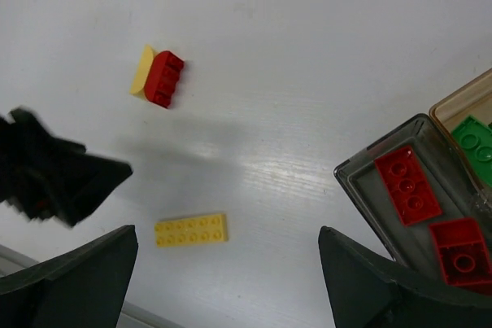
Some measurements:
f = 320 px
- When passing the yellow lego near (x=203, y=229) over to the red lego near (x=409, y=190), does the object travel rightward in the photo? Answer in JSON.
- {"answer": "yes"}
- If the arm picks up the red lego near (x=409, y=190) and sets it down on the yellow lego near (x=203, y=229), is its sideways motion in the image rightward? Answer in JSON.
- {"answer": "no"}
